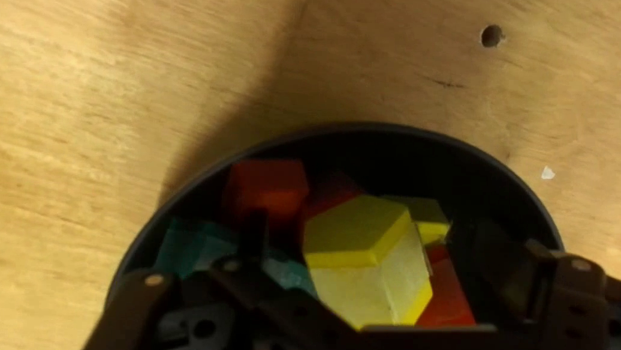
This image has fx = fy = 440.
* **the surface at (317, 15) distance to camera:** 0.181 m
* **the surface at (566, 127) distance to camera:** 0.215 m
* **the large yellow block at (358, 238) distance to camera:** 0.149 m
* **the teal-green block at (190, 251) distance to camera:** 0.152 m
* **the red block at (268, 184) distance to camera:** 0.166 m
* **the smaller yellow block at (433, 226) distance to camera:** 0.175 m
